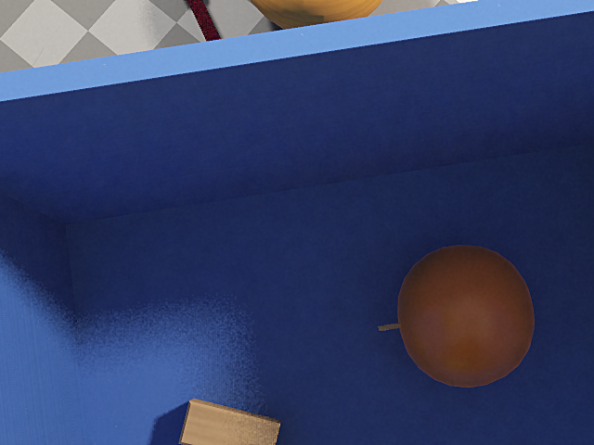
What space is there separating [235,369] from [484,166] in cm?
16.7

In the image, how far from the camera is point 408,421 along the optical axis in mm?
447

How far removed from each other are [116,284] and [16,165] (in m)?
0.146

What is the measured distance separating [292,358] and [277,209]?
7.8 centimetres

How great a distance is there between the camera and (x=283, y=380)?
1.475ft

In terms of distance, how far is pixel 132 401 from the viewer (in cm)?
44.8

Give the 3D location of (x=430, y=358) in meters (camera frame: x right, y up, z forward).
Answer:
(0.060, -0.062, 0.400)

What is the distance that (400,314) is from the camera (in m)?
0.415

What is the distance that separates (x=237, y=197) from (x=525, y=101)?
0.169 meters

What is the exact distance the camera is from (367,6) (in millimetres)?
431

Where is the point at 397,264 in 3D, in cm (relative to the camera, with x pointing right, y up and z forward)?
(5.2, -2.2, 45.7)

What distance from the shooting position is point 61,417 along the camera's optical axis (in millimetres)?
399

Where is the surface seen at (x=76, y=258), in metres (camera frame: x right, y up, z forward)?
(-0.115, -0.019, 0.458)

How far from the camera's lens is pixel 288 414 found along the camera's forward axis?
1.467ft

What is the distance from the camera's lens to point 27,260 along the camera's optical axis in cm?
38.3

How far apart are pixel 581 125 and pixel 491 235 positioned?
0.250 feet

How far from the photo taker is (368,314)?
454 mm

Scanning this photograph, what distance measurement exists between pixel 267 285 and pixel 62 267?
0.341 feet
